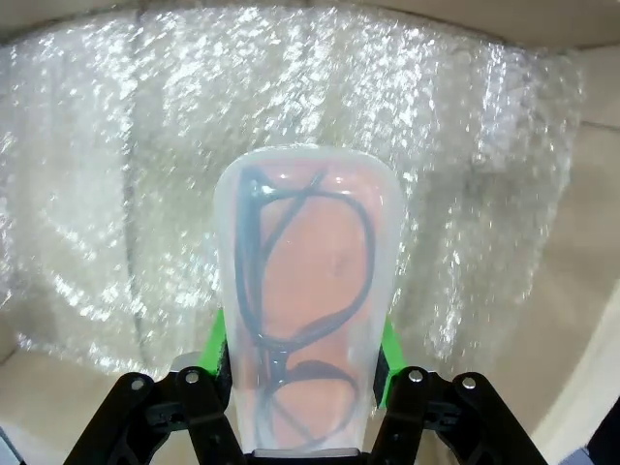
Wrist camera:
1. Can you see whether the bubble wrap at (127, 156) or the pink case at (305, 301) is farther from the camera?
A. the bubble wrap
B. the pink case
A. the bubble wrap
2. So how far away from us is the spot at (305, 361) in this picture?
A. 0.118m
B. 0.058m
A. 0.118m
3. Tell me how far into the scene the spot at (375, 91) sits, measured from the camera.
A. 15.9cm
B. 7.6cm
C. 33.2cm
A. 15.9cm
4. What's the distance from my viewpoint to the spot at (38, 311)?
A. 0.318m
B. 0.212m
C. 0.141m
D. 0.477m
B. 0.212m
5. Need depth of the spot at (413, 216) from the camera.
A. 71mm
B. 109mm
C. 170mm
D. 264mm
C. 170mm
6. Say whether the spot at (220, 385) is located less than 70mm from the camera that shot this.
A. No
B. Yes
A. No
